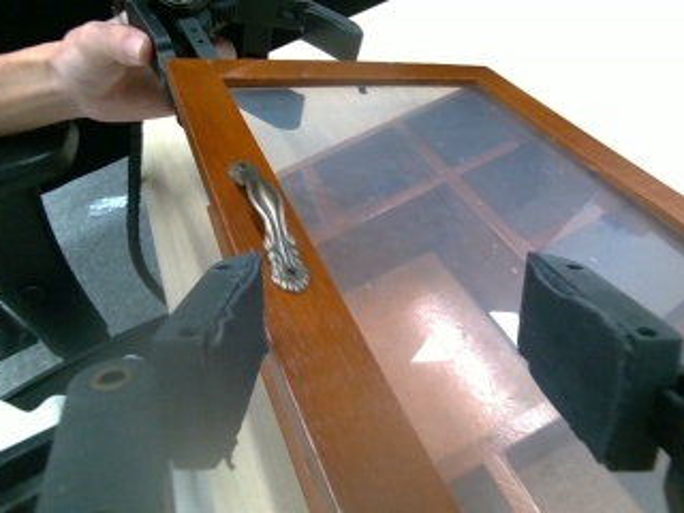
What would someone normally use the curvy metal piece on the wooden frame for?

Pulling the door open or closed.

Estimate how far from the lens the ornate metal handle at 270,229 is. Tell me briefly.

About 6.1 in.

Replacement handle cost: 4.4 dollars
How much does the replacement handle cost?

4.4 dollars

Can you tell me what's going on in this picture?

A wooden-framed glass door with an ornate metal handle lies on a pale surface between dark gripper jaws, while a person's hand holds a black device near its far corner.

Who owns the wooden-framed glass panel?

The photo can't tell me that.

